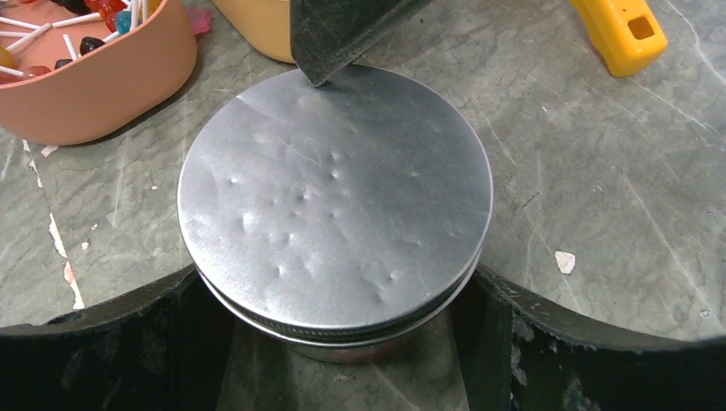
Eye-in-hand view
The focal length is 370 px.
In the left-right direction, the yellow-orange scoop at (626, 34) is displaced from the claw by 5.5 in to the right.
Distance from the claw tips to the silver lid at (336, 179) is estimated at 2.4 in.
The axial distance from the jaws to the yellow-orange scoop at (626, 34) is 4.3 in.
